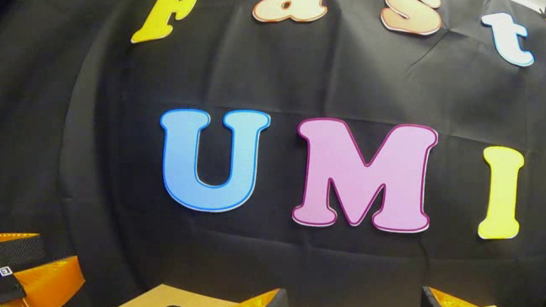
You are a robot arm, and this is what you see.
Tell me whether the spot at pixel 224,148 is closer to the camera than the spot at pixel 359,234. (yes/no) no
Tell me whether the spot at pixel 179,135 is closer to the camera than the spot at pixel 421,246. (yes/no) no
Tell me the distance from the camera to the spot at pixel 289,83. approximately 0.712 metres
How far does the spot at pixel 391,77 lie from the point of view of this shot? approximately 0.659 metres
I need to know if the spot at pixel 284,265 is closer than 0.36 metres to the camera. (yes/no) no
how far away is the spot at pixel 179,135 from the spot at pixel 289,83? approximately 0.350 metres
